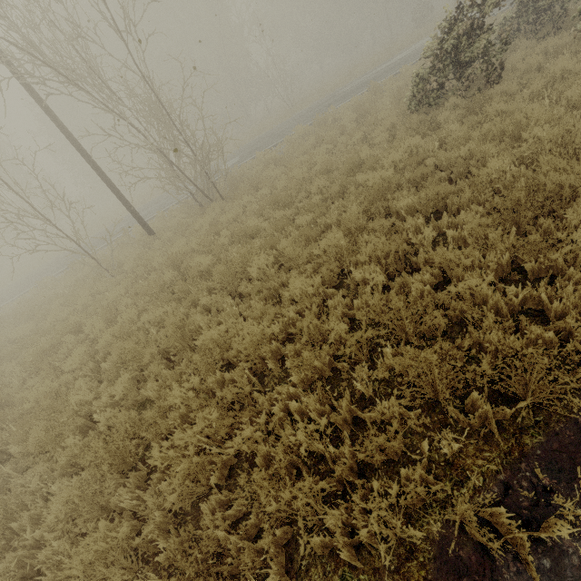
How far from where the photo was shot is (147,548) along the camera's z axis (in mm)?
3227

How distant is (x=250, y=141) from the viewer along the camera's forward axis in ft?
79.9

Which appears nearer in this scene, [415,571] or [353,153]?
[415,571]

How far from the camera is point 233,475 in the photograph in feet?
11.7

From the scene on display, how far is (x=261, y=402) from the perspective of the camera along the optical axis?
392 centimetres

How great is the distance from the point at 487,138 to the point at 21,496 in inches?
418

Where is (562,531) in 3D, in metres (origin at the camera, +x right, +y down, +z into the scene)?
(1.85, 1.64, 1.97)

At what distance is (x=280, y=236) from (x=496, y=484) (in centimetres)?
599

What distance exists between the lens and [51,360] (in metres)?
7.63

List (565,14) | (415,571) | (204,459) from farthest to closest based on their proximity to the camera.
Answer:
(565,14), (204,459), (415,571)

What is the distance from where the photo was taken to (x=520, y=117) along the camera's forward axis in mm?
5527

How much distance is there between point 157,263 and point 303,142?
888cm

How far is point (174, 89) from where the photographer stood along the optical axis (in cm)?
3200

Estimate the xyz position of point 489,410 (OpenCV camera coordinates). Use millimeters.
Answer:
(1774, 1071, 2586)

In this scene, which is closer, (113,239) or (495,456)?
(495,456)

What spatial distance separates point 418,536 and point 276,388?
6.97 feet

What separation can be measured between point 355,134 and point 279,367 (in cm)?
922

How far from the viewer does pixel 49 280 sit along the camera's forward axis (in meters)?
16.2

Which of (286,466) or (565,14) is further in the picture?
(565,14)

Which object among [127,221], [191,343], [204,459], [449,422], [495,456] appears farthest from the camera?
[127,221]

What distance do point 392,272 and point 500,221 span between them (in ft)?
5.33

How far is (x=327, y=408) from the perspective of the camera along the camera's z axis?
3.40 m

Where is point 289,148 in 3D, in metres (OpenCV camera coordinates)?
(-0.07, -7.08, 14.48)
